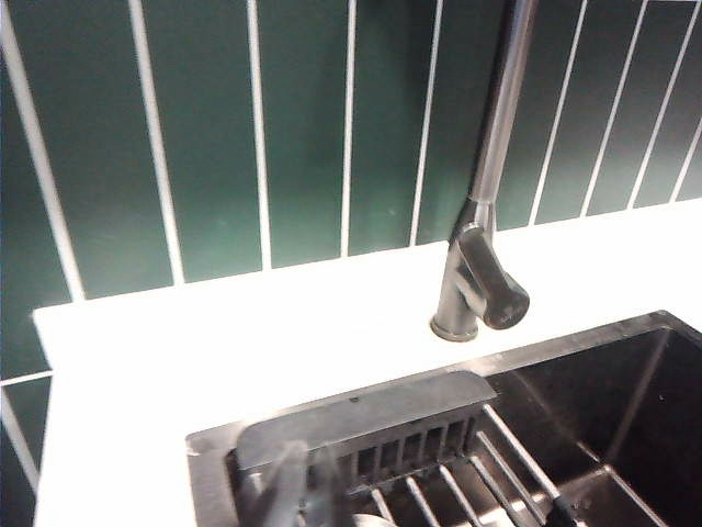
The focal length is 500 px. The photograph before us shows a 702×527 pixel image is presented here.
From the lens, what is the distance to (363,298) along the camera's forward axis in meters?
0.512

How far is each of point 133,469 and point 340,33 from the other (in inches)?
13.75

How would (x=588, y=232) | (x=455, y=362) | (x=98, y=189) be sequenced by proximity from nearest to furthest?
(x=98, y=189), (x=455, y=362), (x=588, y=232)

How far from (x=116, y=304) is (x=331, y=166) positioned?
0.710 feet

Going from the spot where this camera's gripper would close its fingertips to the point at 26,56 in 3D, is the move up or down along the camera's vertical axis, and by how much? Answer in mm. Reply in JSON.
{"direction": "up", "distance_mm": 170}

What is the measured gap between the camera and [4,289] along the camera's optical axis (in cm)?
38.0

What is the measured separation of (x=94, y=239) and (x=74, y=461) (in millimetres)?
161

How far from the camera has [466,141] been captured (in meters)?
0.478

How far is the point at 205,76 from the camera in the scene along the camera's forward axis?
362 millimetres

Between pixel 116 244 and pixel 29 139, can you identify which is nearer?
pixel 29 139

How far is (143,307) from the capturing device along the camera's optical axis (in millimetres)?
430

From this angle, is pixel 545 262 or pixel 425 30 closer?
pixel 425 30

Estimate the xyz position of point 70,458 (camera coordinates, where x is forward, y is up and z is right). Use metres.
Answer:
(0.346, -0.134, -0.200)

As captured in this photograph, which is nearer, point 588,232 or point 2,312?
point 2,312

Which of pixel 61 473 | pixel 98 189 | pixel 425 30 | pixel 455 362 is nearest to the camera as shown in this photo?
pixel 61 473

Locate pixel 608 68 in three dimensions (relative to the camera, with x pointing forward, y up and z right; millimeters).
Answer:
(505, 198, 250)

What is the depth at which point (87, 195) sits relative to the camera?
1.217 feet

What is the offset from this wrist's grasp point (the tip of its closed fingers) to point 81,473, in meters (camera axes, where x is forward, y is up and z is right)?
(0.241, -0.102, -0.178)

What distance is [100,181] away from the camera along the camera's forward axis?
0.370m

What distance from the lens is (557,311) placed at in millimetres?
533

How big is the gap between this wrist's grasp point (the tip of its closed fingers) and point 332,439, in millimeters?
284

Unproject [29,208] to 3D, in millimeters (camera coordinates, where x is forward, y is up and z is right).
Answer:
(359, 41, -238)

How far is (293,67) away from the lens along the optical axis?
38.3 cm

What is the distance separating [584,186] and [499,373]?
265 mm

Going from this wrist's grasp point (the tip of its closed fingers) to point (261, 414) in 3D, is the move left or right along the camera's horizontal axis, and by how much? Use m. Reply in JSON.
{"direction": "left", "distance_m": 0.067}

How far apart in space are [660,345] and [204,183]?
0.472 m

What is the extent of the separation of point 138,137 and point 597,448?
1.866 ft
